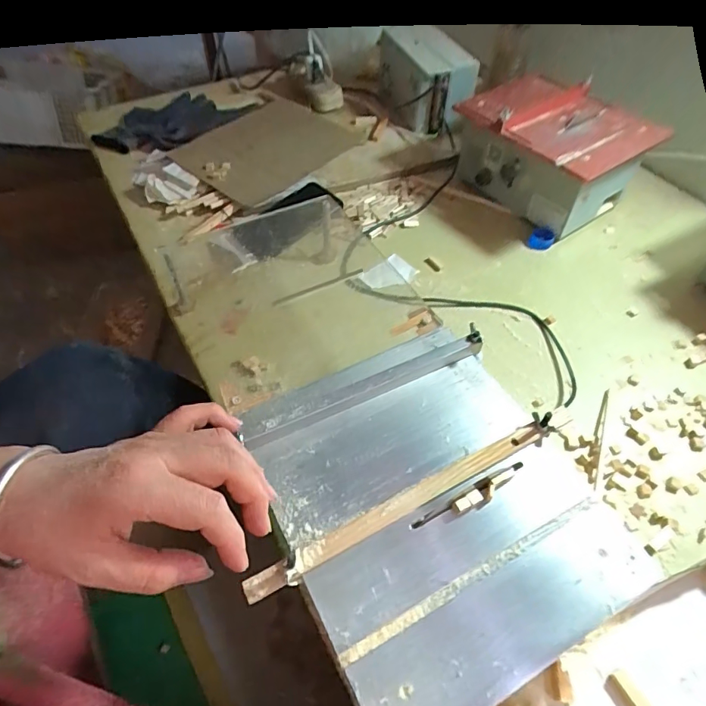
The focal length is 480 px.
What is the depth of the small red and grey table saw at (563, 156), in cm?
70.8
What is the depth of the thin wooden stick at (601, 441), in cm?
49.8
